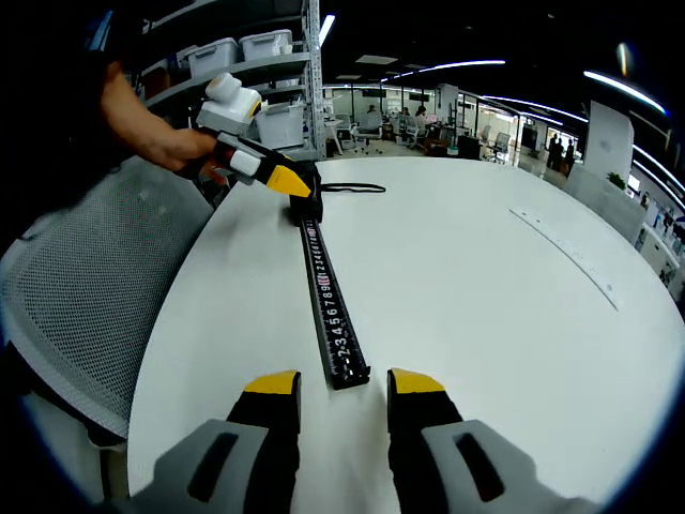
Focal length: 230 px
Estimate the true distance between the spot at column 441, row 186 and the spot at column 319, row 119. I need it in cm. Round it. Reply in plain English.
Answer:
Straight line: 80 cm.
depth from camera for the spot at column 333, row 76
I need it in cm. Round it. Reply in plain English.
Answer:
About 446 cm from the camera.
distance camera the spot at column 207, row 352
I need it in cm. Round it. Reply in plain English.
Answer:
Around 16 cm.
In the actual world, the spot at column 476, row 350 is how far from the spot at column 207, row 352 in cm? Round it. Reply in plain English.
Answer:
roughly 22 cm
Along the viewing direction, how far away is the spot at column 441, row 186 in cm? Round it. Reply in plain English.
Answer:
About 44 cm from the camera.
